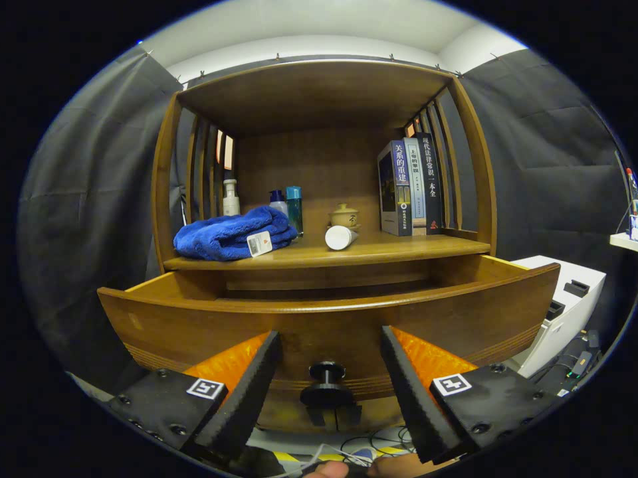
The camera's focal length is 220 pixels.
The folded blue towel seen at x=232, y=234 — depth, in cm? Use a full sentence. From the lens, the folded blue towel seen at x=232, y=234 is about 30.1 cm away.
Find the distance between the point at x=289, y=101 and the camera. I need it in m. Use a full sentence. Looking through the camera, the point at x=289, y=101 is about 0.431 m away.
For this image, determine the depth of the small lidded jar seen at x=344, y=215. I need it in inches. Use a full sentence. The camera sees the small lidded jar seen at x=344, y=215 at a depth of 22.4 in.
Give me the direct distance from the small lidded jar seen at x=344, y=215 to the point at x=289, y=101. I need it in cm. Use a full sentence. Taking depth into account, the small lidded jar seen at x=344, y=215 and the point at x=289, y=101 are 37.6 cm apart.
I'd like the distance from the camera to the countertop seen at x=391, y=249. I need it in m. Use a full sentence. The distance from the camera to the countertop seen at x=391, y=249 is 0.330 m.
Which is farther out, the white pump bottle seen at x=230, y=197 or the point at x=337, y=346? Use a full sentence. Measured from the camera, the farther of the white pump bottle seen at x=230, y=197 and the point at x=337, y=346 is the white pump bottle seen at x=230, y=197.
